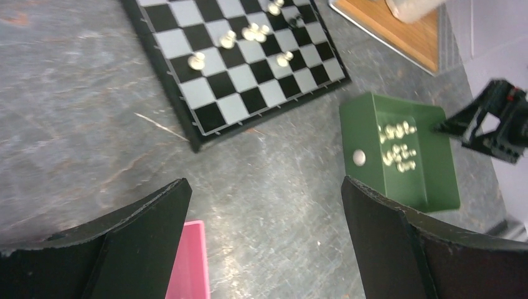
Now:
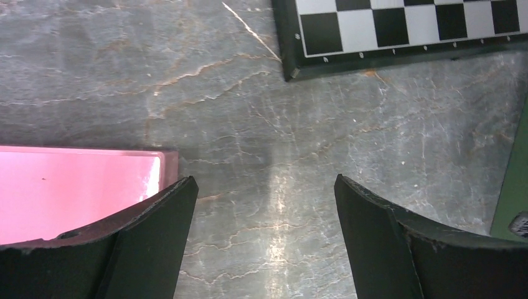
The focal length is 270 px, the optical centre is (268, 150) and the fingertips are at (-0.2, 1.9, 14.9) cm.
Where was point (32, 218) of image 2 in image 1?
out of view
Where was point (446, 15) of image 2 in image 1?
[285, 84]
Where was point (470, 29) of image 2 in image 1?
[302, 87]
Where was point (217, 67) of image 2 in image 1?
[144, 158]
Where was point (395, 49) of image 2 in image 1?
[261, 113]
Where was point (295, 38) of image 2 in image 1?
[193, 125]
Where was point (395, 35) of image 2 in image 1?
[257, 104]
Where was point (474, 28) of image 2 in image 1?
[304, 86]
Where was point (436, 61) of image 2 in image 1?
[289, 110]
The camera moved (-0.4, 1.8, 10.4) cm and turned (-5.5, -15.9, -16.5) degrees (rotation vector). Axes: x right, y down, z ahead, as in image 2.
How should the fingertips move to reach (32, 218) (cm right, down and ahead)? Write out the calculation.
Same point in image 1: out of view, so can't triangulate
Depth ≈ 18.0 cm
Right of the camera ≈ -15.9 cm
Down from the camera ≈ 4.6 cm
Offset = (right, down, depth) - fingertips = (-15.9, 4.6, 18.0) - (-0.2, 1.9, 14.9) = (-15.7, 2.7, 3.1) cm
Is that point where the fingertips would close? no
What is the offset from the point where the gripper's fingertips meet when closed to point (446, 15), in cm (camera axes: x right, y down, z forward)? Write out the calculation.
Same point in image 1: (285, 84)
Lens distortion: small
Without the rotation = (285, 84) rotated by (5.5, 15.9, 16.5) degrees = (389, 70)
Disparity in x = 389 - 446 = -57 px
Pixels from centre = 389 - 268 = 121 px
Depth = (focal length × move right - pixels from centre × move ahead) / disparity = (270 × (-0.4) - 121 × 10.4) / (-57) = (-108 - 1258.4) / (-57) = -1366.4 / (-57) = 24.0 cm
Right of the camera ≈ 16.0 cm
Down from the camera ≈ -12.1 cm
Offset = (right, down, depth) - fingertips = (16.0, -12.1, 24.0) - (-0.2, 1.9, 14.9) = (16.2, -14.0, 9.1) cm
Is that point where the fingertips would close? no
